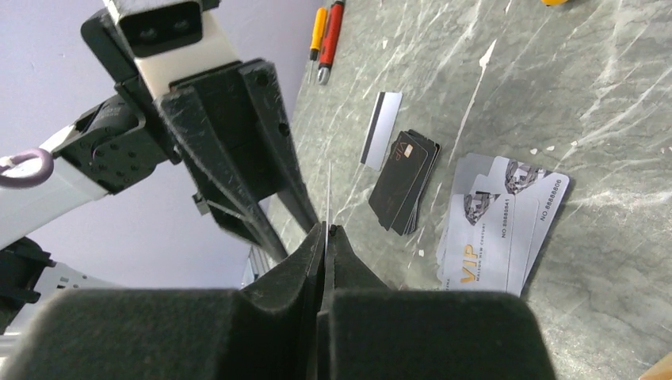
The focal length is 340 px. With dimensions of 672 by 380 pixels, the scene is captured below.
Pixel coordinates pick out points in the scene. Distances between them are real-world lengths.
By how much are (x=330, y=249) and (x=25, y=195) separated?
0.325 meters

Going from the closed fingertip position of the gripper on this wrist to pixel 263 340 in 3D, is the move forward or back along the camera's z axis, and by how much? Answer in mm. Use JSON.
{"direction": "back", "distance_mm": 105}

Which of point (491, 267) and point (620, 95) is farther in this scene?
point (491, 267)

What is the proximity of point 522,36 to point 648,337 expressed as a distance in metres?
0.191

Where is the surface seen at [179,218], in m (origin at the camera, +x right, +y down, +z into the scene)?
(-0.357, 0.065, 0.752)

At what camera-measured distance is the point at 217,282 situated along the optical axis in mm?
843

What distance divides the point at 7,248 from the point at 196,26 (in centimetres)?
37.6

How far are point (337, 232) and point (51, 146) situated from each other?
304 millimetres

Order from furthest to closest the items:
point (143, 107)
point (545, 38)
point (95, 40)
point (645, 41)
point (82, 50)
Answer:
point (82, 50) > point (143, 107) > point (95, 40) > point (545, 38) > point (645, 41)

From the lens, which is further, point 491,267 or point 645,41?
point 491,267

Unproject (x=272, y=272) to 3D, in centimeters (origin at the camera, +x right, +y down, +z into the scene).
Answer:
(-1.9, 2.2, 9.1)

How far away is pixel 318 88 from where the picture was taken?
608 millimetres

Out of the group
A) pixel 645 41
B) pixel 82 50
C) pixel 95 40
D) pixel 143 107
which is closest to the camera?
pixel 645 41

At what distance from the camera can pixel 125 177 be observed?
29.5 cm

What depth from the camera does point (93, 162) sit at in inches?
11.01

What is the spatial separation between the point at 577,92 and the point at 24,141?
2.637 ft

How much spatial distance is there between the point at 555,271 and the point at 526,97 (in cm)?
11.2

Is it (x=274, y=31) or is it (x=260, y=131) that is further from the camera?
(x=274, y=31)

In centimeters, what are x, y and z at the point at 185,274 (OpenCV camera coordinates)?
(-36.7, 20.2, 80.3)

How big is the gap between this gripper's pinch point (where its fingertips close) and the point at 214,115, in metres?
0.121

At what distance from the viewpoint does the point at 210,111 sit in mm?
216

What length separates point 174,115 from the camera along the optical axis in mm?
196

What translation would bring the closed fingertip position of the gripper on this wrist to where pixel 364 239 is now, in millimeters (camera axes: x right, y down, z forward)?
(30, 38, 230)

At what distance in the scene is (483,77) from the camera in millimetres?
261

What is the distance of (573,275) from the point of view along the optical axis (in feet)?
0.590

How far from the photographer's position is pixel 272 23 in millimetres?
681

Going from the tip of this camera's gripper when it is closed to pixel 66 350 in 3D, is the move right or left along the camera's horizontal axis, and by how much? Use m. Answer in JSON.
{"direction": "left", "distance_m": 0.018}
